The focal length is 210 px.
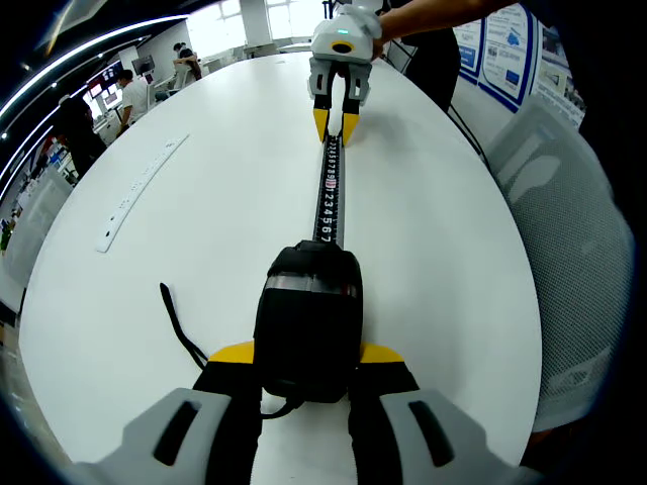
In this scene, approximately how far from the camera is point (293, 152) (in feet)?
0.93

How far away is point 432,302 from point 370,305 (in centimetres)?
5.7

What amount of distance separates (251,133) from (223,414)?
1.282ft

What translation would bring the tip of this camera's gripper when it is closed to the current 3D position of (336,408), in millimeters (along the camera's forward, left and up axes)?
(9, -11, -60)

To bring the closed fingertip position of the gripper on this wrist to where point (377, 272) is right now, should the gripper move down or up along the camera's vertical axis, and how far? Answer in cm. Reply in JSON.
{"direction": "up", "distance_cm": 3.7}

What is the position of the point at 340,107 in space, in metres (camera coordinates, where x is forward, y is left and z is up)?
(0.375, -0.051, 0.294)

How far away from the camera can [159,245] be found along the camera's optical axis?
0.21m

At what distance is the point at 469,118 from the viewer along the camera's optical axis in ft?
4.87

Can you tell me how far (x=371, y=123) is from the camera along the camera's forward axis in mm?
328

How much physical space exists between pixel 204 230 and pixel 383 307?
200 mm

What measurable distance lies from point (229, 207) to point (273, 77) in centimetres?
70.3

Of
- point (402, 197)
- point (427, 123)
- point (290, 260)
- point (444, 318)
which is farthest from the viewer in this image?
point (427, 123)

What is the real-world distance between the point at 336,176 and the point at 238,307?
0.18 m

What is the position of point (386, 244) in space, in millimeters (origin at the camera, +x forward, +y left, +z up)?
(196, -67, 4)

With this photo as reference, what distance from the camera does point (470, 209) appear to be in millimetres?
217

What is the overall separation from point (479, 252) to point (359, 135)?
0.25m

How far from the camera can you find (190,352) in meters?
0.14

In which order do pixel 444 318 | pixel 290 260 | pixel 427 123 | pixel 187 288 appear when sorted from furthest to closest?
pixel 427 123
pixel 187 288
pixel 444 318
pixel 290 260

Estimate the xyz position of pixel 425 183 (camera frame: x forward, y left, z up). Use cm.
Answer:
(24.1, -14.0, 8.3)

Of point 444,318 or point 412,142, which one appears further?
point 412,142

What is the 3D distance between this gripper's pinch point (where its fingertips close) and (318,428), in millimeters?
75

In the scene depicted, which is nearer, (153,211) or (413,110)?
(153,211)

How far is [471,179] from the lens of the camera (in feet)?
0.81

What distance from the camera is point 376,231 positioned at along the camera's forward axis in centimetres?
20.4

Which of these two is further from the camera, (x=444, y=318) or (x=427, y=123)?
(x=427, y=123)

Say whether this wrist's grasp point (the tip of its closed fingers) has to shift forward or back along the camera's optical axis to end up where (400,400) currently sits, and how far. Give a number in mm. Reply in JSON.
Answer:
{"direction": "back", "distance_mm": 59}

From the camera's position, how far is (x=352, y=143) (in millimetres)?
290
